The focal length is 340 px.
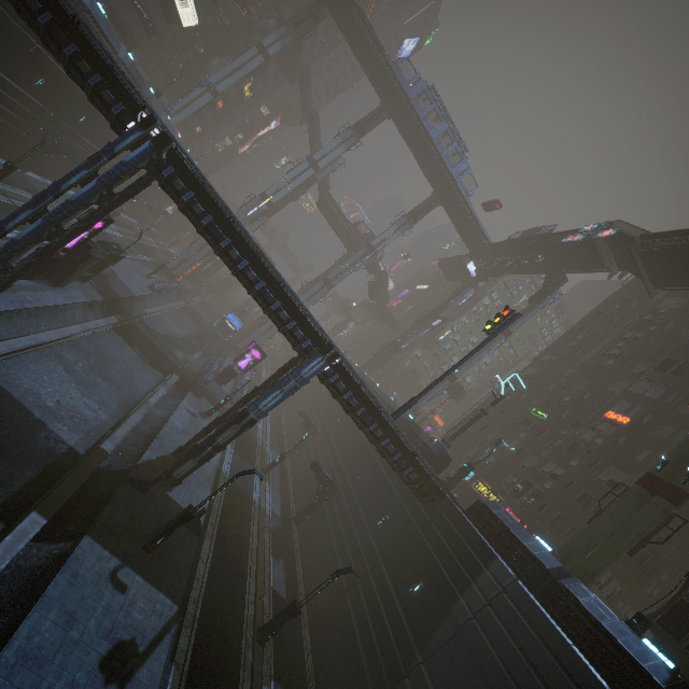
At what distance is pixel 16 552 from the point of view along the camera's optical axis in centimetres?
1111

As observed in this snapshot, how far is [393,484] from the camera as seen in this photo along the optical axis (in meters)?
27.2

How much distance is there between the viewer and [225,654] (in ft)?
48.8

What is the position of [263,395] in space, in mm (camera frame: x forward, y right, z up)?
(19375, -4571, -2876)

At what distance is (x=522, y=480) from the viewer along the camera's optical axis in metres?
31.9

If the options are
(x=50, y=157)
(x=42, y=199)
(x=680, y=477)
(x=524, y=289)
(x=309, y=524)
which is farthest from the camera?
(x=524, y=289)

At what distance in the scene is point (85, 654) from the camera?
10.5 metres

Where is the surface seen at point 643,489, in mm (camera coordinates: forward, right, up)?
(20250, 17561, -8511)

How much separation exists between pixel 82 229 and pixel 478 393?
247 ft

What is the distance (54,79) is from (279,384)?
30176 mm

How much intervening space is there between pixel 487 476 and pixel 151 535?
30.7 m

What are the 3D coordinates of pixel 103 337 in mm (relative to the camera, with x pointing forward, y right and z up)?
(26297, -18367, 534)

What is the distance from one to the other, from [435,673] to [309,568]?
12.1 m

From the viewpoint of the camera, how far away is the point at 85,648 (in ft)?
34.8

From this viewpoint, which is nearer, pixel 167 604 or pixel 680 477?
pixel 167 604

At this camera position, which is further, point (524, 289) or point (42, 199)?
point (524, 289)

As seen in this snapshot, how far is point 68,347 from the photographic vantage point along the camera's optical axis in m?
21.8

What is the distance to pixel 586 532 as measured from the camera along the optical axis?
2031 centimetres

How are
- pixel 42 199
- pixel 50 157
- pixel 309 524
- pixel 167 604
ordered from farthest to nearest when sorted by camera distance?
pixel 50 157 > pixel 309 524 > pixel 42 199 > pixel 167 604

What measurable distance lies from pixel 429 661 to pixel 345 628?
18.3 ft

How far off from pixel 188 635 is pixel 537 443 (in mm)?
34039

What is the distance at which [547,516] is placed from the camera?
1158 inches
